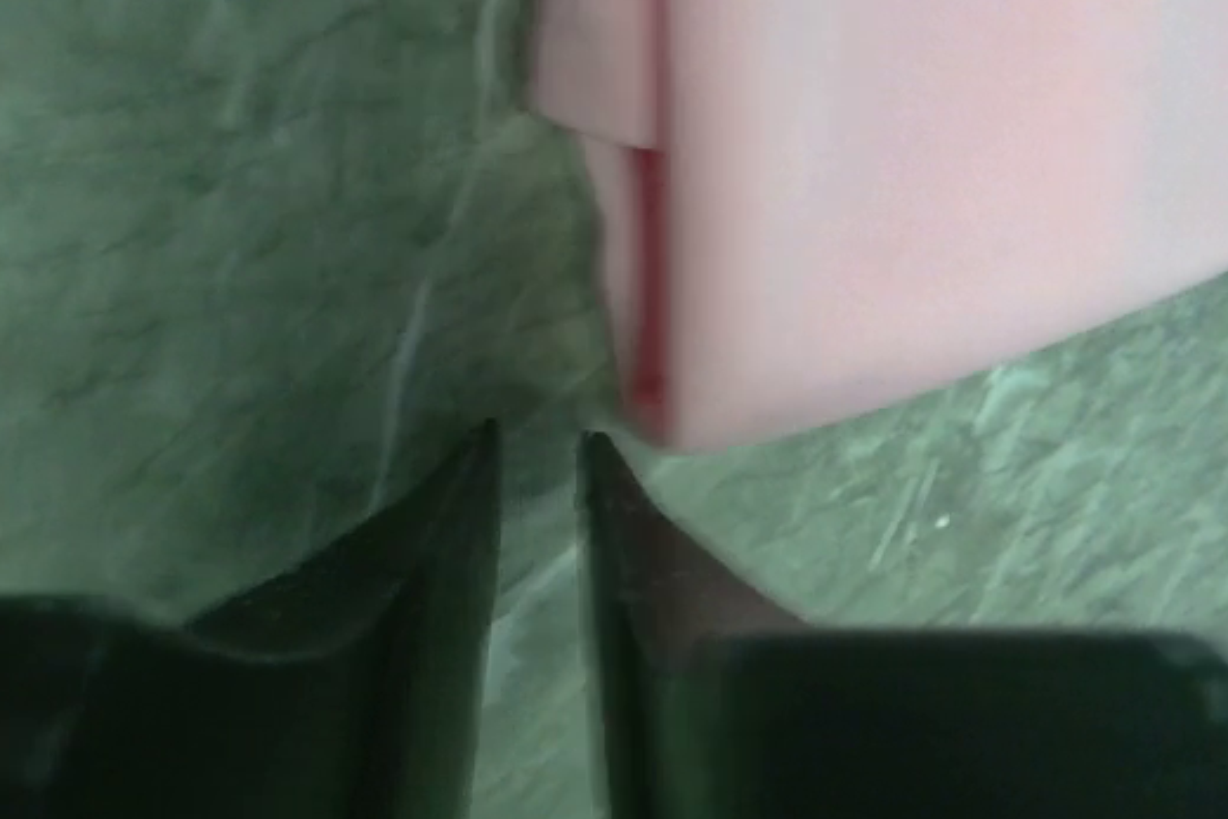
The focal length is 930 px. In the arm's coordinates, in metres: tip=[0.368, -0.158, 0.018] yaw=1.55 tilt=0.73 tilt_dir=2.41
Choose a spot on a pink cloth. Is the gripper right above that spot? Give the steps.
Pink cloth: pixel (962, 43)
Going straight down, the gripper lands at: (517, 432)
Gap right in the picture ≈ 0.065 m
Gap up in the picture ≈ 0.062 m
Picture right, in the arm's axes = (cos(yaw), sin(yaw)) = (cos(1.55), sin(1.55)) = (0.021, 1.000)
Picture up, in the arm's axes = (-sin(yaw), cos(yaw)) = (-1.000, 0.021)
Move = gap right × picture right + gap up × picture up = 0.065 × (0.021, 1.000) + 0.062 × (-1.000, 0.021) = (-0.061, 0.066) m
Target = tip + move = (0.368, -0.158) + (-0.061, 0.066) = (0.307, -0.092) m
Distance to move = √((-0.061)² + 0.066²) = 0.090 m
Lined up (within 0.02 m)? 0.090 ≥ 0.02, so no
